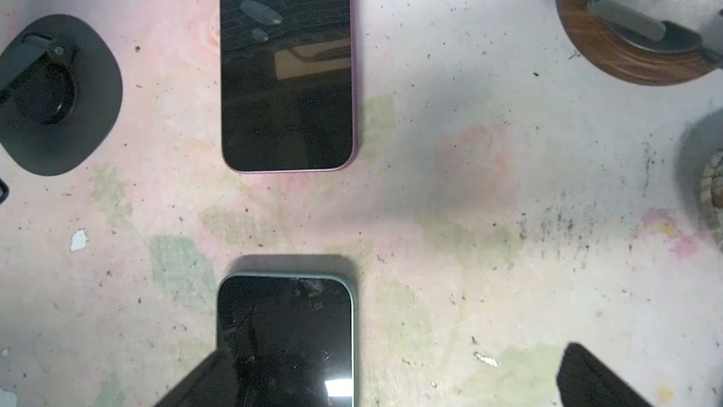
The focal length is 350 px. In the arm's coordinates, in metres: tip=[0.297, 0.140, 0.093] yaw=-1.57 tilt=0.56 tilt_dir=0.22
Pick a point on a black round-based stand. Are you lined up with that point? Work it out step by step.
Black round-based stand: at (56, 117)
Spot straight below the gripper: (409, 285)
Gap right in the image ≈ -0.196 m
Gap up in the image ≈ 0.085 m
Image right, in the arm's axes = (cos(yaw), sin(yaw)) = (cos(-1.57), sin(-1.57)) = (0.001, -1.000)
Image up, in the arm's axes = (-sin(yaw), cos(yaw)) = (1.000, 0.001)
Move = gap right × image right + gap up × image up = -0.196 × (0.001, -1.000) + 0.085 × (1.000, 0.001) = (0.085, 0.196) m
New position = tip + move = (0.297, 0.140) + (0.085, 0.196) = (0.382, 0.336) m
Distance to move = √(0.085² + 0.196²) = 0.214 m
Lined up (within 0.02 m)? 0.214 ≥ 0.02, so no
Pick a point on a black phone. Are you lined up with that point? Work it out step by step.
Black phone: at (286, 20)
Spot straight below the gripper: (409, 285)
Gap right in the image ≈ -0.061 m
Gap up in the image ≈ 0.127 m
Image right, in the arm's axes = (cos(yaw), sin(yaw)) = (cos(-1.57), sin(-1.57)) = (0.001, -1.000)
Image up, in the arm's axes = (-sin(yaw), cos(yaw)) = (1.000, 0.001)
Move = gap right × image right + gap up × image up = -0.061 × (0.001, -1.000) + 0.127 × (1.000, 0.001) = (0.127, 0.061) m
New position = tip + move = (0.297, 0.140) + (0.127, 0.061) = (0.424, 0.201) m
Distance to move = √(0.127² + 0.061²) = 0.141 m
Lined up (within 0.02 m)? 0.141 ≥ 0.02, so no
